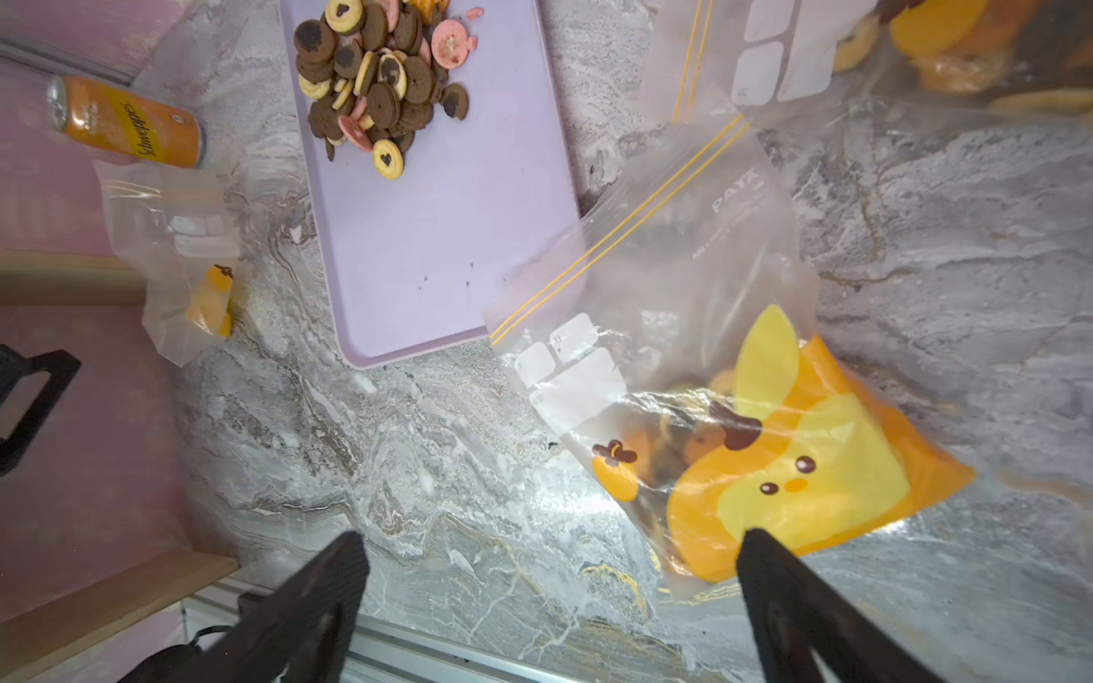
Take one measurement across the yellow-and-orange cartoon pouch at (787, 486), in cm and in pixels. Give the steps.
True size ≈ 11.6 cm
Opposite edges: (707, 580), (869, 392)
Apparent size = √((869 - 707)² + (580 - 392)²) = 248 px
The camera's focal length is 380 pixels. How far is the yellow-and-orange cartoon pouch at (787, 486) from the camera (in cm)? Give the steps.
Distance = focal length × true size / apparent size = 380 × 11.6 / 248 = 17.8 cm
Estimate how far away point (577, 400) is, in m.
0.219
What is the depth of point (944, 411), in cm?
18.6
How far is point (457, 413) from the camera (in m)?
0.329
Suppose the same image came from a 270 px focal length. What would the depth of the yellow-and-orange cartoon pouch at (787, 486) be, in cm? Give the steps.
Distance = focal length × true size / apparent size = 270 × 11.6 / 248 = 12.6 cm
